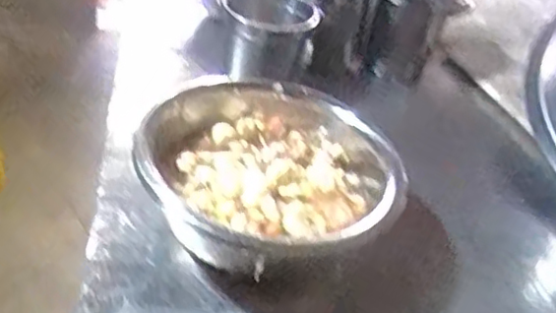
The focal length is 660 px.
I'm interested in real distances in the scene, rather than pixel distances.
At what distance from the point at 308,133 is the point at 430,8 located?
0.35 metres

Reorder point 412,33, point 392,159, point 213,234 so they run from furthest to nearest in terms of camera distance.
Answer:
point 412,33 → point 392,159 → point 213,234

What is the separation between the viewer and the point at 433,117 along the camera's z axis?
1077mm

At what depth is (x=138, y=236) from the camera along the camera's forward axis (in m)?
0.72

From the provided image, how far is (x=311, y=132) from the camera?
82.3 centimetres

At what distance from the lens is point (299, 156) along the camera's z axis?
80.3 cm

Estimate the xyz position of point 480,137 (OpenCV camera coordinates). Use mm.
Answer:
(302, -28, 1035)

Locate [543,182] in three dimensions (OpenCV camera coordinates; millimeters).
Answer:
(350, 36, 919)

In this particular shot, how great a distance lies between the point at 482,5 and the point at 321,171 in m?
0.65

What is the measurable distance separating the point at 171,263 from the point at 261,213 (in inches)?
4.40

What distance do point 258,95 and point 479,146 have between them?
38.1 centimetres

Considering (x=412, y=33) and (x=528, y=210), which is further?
(x=412, y=33)

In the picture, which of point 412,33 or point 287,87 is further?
point 412,33

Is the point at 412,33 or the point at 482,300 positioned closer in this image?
the point at 482,300

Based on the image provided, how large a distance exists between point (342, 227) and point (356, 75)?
16.99 inches

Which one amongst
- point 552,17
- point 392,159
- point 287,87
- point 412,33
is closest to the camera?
point 392,159

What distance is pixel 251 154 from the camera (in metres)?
0.76

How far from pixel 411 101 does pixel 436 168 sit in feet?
0.40

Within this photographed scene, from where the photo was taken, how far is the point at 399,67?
1.04 m

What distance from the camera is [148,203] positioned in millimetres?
756

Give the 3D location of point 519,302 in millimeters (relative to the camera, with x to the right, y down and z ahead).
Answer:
(278, 170, 796)

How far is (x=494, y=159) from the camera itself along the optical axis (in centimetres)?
99.3

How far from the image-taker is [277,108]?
0.83 m
